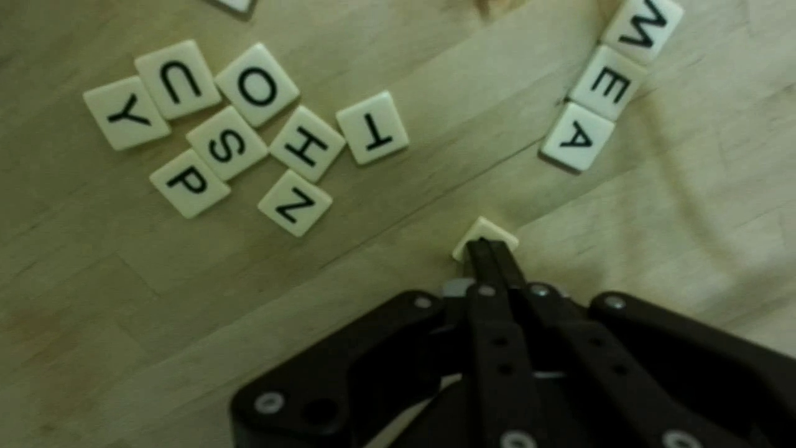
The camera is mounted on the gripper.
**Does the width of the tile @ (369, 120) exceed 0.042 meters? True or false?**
False

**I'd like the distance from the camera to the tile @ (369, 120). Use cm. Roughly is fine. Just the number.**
15

